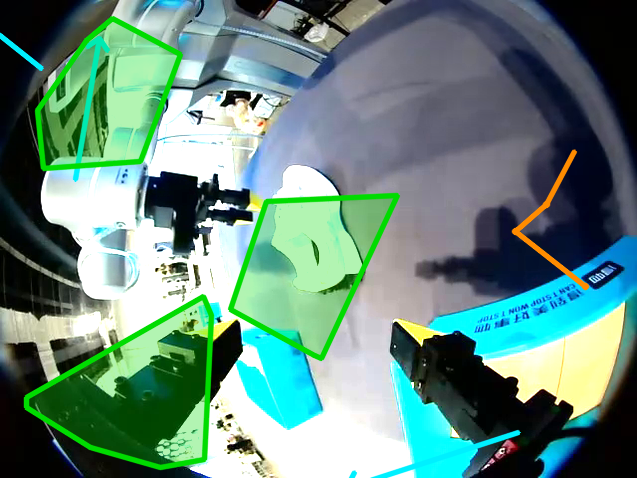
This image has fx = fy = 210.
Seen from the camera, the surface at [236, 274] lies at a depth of 95.9 centimeters.
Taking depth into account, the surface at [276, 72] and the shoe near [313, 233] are 75.3 centimeters apart.
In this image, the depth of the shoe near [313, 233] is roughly 35.6 centimeters.
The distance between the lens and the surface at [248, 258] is 82.1 centimeters.
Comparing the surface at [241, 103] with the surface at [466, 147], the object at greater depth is the surface at [241, 103].
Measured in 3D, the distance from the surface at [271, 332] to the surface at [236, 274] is 42.0 centimeters.
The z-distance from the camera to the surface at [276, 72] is 64.0 centimeters.
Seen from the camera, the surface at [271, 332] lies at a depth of 64.7 centimeters.
